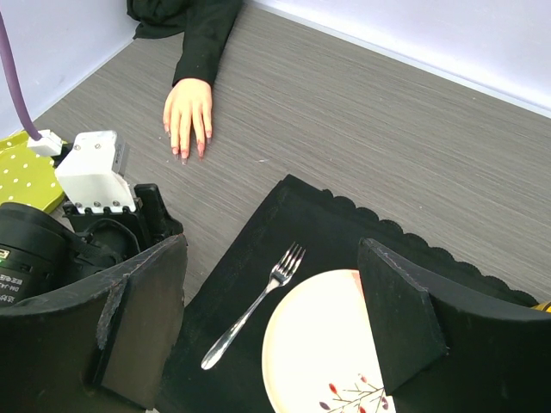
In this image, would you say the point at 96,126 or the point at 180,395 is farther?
the point at 96,126

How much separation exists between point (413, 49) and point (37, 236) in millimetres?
679

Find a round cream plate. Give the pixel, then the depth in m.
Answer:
(318,361), 0.399 m

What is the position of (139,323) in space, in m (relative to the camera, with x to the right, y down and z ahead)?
(-0.041, 0.035, 0.101)

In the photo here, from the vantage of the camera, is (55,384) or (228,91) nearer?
(55,384)

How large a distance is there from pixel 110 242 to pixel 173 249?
7.72 inches

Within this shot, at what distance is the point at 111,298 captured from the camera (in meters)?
0.084

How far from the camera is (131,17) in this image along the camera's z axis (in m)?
0.769

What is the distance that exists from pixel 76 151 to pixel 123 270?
239mm

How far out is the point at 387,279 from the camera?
0.364 ft

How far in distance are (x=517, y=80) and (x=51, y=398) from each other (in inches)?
28.78

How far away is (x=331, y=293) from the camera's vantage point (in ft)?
1.423

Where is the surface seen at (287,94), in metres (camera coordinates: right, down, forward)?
(0.019, -0.206, 0.619)

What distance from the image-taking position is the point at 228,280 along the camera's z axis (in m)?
0.460

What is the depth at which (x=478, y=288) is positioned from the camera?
0.420 meters

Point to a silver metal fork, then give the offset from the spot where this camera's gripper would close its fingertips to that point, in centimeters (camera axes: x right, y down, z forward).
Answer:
(254, 301), offset (-2.7, 10.8, 29.4)

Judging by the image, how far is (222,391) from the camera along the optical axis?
1.301 feet

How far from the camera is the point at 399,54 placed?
2.127ft

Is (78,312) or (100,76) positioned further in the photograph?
(100,76)
